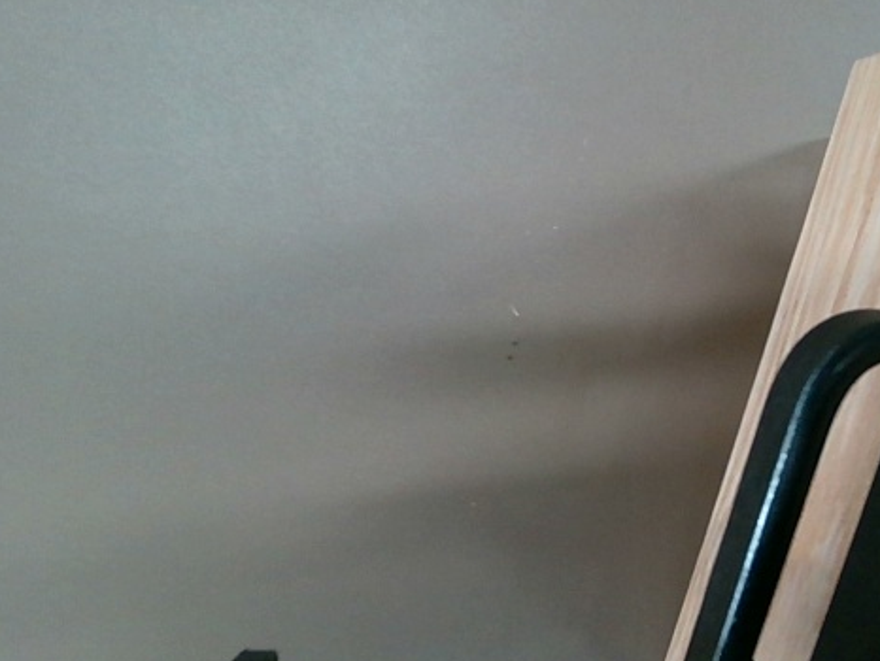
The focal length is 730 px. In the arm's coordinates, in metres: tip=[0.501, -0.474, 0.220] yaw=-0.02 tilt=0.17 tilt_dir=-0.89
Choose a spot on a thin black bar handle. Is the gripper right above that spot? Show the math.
Thin black bar handle: pixel (786, 478)
Where the gripper would land: (468, 371)
Error right in the picture: about 0.048 m
Error up in the picture: about 0.050 m, after correcting for the viewing angle (in raw pixels, the point is below the landing spot)
Picture right, in the arm's axes = (cos(yaw), sin(yaw)) = (cos(-0.02), sin(-0.02)) = (1.000, -0.020)
Picture up, in the arm's axes = (-sin(yaw), cos(yaw)) = (0.020, 1.000)
Move = error right * picture right + error up * picture up = 0.048 * (1.000, -0.020) + 0.050 * (0.020, 1.000) = (0.049, 0.049) m
New position = tip + move = (0.501, -0.474) + (0.049, 0.049) = (0.550, -0.425) m
Distance to move = sqrt(0.049^2 + 0.049^2) = 0.069 m
Lined up (within 0.02 m)? 0.069 >= 0.02, so no
